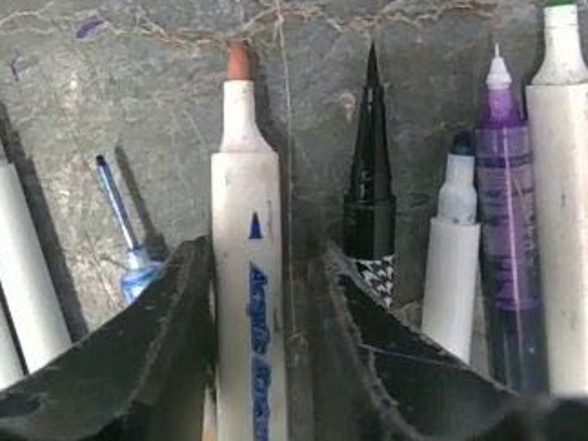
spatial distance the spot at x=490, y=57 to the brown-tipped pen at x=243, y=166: 1.9in.
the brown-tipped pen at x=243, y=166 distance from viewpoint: 5.6in.
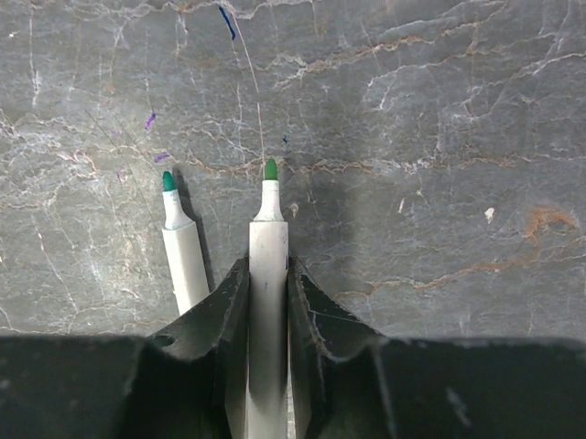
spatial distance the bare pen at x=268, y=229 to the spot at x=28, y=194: 3.7in.
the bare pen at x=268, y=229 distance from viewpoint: 5.1in.
